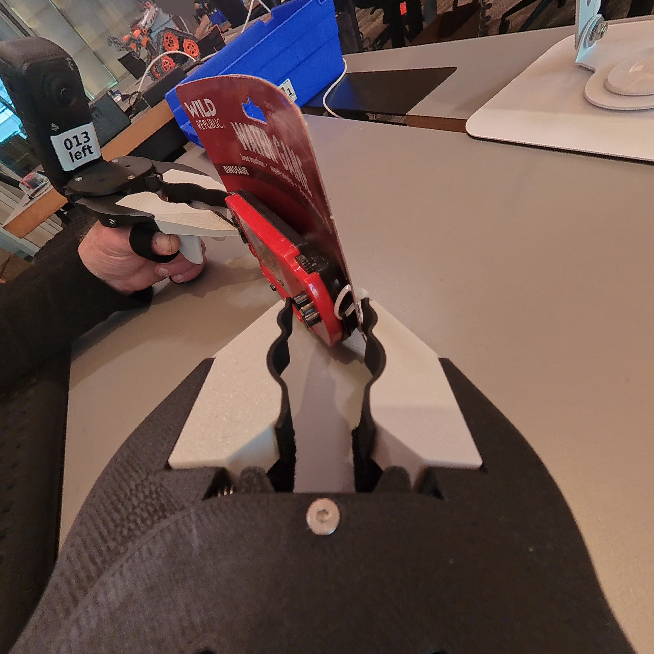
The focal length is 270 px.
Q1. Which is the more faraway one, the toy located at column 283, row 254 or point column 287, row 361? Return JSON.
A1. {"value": "toy located at column 283, row 254"}

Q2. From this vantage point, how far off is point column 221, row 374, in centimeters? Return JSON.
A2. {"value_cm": 9}

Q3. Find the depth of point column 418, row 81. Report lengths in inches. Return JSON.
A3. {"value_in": 14}

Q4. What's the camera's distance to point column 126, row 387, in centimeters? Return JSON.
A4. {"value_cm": 28}

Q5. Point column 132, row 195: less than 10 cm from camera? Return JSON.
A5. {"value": false}

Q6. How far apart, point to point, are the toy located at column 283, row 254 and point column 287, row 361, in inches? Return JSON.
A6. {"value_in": 2}

